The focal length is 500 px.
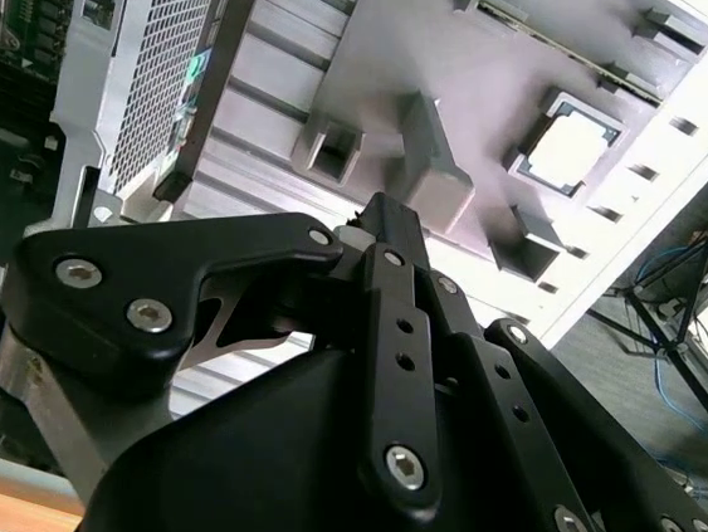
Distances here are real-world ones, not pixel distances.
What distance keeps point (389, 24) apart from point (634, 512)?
1.001 feet

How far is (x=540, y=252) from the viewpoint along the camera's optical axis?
37.6cm

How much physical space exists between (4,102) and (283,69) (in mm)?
192

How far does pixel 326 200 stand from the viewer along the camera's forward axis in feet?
1.281

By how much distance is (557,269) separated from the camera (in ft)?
1.373

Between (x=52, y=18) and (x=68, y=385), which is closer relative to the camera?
(x=68, y=385)

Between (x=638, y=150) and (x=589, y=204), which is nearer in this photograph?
(x=638, y=150)

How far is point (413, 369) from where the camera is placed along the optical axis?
0.084 meters

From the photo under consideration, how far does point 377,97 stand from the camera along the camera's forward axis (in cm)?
34.0

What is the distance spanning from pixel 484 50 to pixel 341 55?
0.307 feet

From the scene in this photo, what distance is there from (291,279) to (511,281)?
35.3cm

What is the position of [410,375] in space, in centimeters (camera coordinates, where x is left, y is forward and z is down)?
(-0.9, 8.1, 1.8)

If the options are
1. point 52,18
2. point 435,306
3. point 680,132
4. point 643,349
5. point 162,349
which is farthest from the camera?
point 643,349

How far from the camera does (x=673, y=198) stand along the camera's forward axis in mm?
380

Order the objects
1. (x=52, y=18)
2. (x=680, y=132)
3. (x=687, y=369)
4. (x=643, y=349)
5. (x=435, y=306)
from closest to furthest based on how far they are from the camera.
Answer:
1. (x=435, y=306)
2. (x=52, y=18)
3. (x=680, y=132)
4. (x=687, y=369)
5. (x=643, y=349)

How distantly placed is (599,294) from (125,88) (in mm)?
393

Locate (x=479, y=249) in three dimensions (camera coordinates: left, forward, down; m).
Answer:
(-0.102, 0.404, -0.013)

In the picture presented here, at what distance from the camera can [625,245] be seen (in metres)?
0.404

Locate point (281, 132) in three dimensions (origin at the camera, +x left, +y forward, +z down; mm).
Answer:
(53, 362, -97)

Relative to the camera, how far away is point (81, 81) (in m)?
0.181

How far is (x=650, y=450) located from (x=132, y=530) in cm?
210.2

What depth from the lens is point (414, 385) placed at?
79mm
